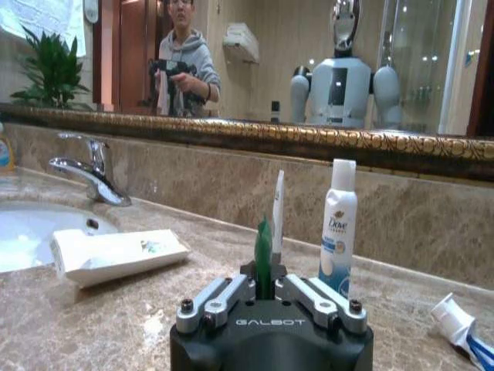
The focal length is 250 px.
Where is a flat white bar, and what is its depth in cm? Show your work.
Pixel: (116, 253)
Endpoints: (54, 258), (185, 258)
Size in the image = 185 − 54 = 131 px
Actual size ≈ 16.2 cm
Distance from the camera = focal length × actual size / size in the image = 250 × 16.2 / 131 = 30.9 cm
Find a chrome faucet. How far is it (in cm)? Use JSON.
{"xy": [89, 172], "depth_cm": 60.0}
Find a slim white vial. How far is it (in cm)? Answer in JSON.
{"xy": [277, 209], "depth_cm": 41.1}
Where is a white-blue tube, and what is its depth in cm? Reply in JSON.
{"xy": [459, 325], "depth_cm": 26.1}
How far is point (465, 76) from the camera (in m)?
1.473
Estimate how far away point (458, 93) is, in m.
1.524
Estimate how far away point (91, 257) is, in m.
0.286
